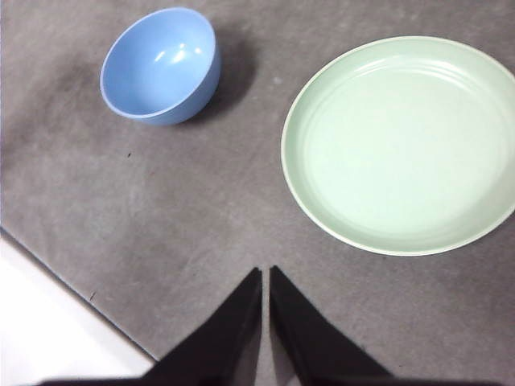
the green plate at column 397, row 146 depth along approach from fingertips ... 21.1 cm
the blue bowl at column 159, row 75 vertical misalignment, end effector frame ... Up: 4.4 cm
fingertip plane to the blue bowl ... 35.1 cm
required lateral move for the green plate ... Right
